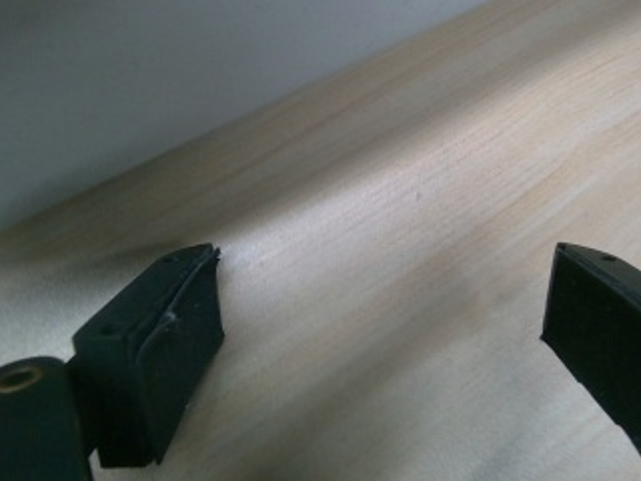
- Which of pixel (x=439, y=355) and pixel (x=635, y=45) is at the front, depth-wise?
- Pixel (x=439, y=355) and pixel (x=635, y=45) differ in depth, and the closer of them is pixel (x=439, y=355).
- depth of pixel (x=69, y=155)
- Pixel (x=69, y=155) appears at a camera distance of 104 millimeters.
- How far away from the viewer does pixel (x=213, y=367) sit?
- By my estimate, pixel (x=213, y=367) is 100 millimeters from the camera.
- How far are pixel (x=217, y=237) and pixel (x=213, y=367) from each other?
- A string stretched from pixel (x=217, y=237) to pixel (x=213, y=367) would measure 30 millimeters.
- Using depth, how far is pixel (x=635, y=45) from pixel (x=69, y=155)?
- Taking depth into account, pixel (x=635, y=45) and pixel (x=69, y=155) are 170 millimeters apart.
- What's the depth to pixel (x=217, y=237)?
- In this image, the depth of pixel (x=217, y=237) is roughly 106 millimeters.
- Distance of pixel (x=437, y=231) from the lens?
- Pixel (x=437, y=231) sits 114 millimeters from the camera.
